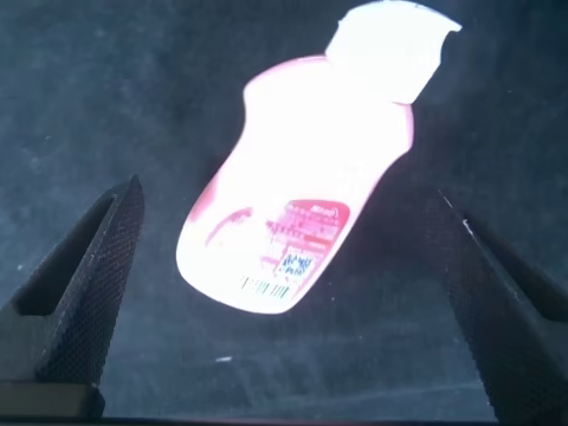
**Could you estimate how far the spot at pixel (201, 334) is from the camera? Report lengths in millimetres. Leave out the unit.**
206

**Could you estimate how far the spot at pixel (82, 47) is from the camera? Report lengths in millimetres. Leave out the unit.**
115

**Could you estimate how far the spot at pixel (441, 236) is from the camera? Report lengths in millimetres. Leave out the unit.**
119

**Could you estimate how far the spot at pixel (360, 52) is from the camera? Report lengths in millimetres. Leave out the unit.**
97

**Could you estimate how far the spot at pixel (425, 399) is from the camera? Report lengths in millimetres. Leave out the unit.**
242

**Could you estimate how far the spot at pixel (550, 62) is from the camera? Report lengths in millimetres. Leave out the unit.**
120

